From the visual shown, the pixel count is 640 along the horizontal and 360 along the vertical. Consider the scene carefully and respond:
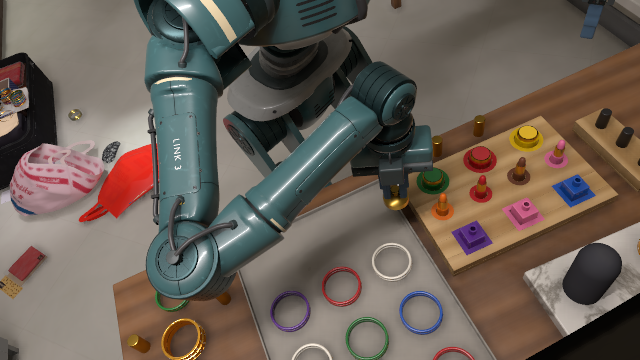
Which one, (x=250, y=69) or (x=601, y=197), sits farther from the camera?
(x=250, y=69)

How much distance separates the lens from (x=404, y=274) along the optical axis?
0.782 metres

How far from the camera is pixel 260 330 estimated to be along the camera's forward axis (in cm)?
78.6

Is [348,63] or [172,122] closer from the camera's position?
[172,122]

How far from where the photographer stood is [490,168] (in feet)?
2.791

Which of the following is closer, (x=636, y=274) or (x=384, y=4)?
(x=636, y=274)

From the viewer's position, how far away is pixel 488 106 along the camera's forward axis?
1.957 metres

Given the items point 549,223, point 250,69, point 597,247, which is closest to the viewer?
point 597,247

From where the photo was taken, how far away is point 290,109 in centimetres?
96.1

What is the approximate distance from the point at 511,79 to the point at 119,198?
1733mm

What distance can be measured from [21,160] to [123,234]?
0.555 metres

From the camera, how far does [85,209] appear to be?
2.056 metres

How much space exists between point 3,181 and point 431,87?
1.980 metres

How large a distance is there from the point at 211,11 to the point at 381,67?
8.44 inches

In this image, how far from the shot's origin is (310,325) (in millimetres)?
775

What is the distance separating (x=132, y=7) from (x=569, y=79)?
268.3 centimetres

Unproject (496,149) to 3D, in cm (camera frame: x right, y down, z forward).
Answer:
(32.2, -5.6, 87.1)

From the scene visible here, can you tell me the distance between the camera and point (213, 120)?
0.605m

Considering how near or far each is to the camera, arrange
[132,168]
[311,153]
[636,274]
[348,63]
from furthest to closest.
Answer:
[132,168], [348,63], [636,274], [311,153]

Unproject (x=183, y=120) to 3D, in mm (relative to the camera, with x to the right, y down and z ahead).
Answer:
(-165, -72, 577)

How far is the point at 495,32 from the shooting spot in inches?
86.29

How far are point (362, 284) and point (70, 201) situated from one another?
66.16 inches

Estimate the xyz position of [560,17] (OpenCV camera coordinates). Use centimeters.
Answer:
(109.2, -73.8, 216.7)
